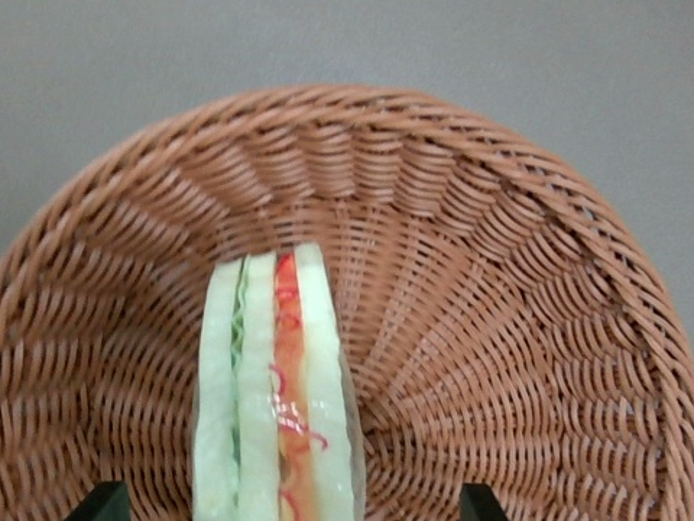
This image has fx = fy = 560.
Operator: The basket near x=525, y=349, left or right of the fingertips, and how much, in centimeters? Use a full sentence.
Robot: The sideways correction needed to align the end effector with the basket near x=525, y=349 is 9.6 cm to the right.
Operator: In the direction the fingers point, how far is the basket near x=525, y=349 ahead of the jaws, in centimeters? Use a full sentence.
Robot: For the fingertips to be even with the basket near x=525, y=349, the arm must advance 9.4 cm.
